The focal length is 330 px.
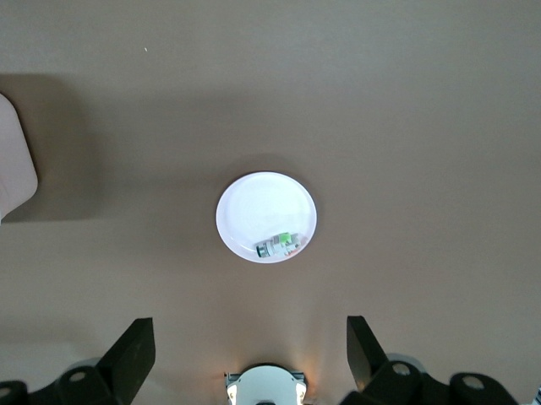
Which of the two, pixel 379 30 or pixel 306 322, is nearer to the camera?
pixel 379 30

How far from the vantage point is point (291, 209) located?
0.610 metres

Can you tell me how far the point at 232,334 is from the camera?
2.382 feet

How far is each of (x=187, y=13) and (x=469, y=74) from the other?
45.8 cm

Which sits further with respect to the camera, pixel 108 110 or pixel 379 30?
pixel 108 110

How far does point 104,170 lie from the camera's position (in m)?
0.583

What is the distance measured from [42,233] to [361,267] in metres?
0.631

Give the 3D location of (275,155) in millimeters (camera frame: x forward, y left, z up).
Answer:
(575, -5, 85)

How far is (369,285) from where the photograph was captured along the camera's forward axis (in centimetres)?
68.1

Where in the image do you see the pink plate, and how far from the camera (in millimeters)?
(266, 215), 613 millimeters

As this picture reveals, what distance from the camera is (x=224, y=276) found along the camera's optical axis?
66.8 cm

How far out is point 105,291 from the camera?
68.0 centimetres

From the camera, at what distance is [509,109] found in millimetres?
548

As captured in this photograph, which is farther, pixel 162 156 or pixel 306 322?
pixel 306 322

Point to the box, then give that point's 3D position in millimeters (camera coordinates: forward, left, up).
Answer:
(13, 165), at (510, 408, 60)

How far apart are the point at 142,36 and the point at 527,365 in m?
1.068

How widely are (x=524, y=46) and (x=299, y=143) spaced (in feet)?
1.258

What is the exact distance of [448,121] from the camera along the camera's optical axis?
1.820ft

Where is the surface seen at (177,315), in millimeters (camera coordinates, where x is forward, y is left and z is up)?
(705, 204, -243)
